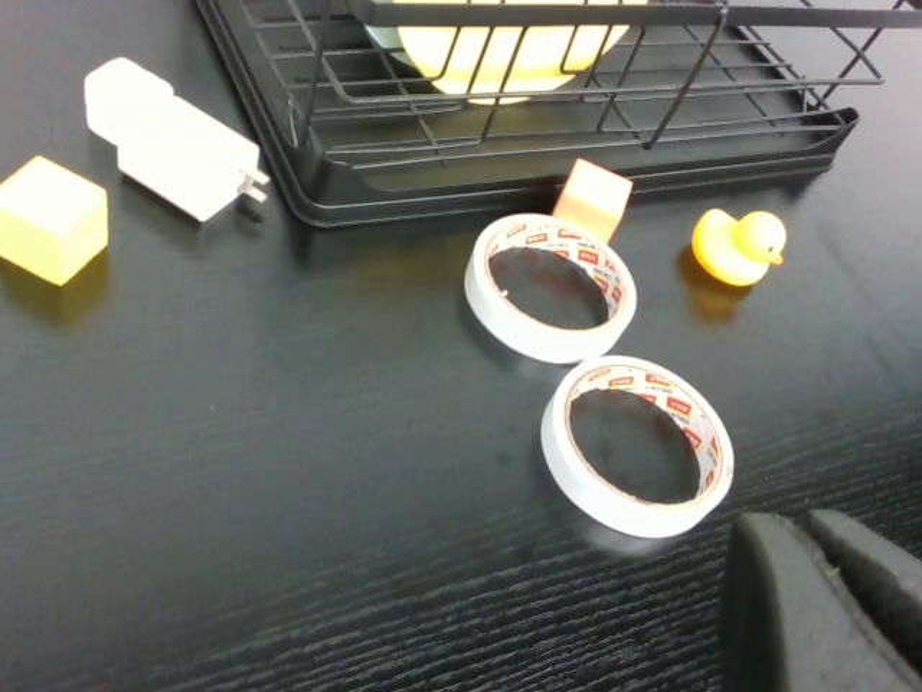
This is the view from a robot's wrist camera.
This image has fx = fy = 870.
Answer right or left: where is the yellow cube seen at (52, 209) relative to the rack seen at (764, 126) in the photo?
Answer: left
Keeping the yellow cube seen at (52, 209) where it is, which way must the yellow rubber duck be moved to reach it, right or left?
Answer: left
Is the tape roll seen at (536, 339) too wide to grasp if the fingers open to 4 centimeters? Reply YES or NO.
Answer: YES
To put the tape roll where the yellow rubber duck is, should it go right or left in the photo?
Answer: right
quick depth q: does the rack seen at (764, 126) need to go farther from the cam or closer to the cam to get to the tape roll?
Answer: closer
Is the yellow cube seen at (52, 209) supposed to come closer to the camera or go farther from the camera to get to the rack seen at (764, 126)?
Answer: farther
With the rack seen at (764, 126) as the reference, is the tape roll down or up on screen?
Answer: down
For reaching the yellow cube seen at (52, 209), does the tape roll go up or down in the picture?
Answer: up
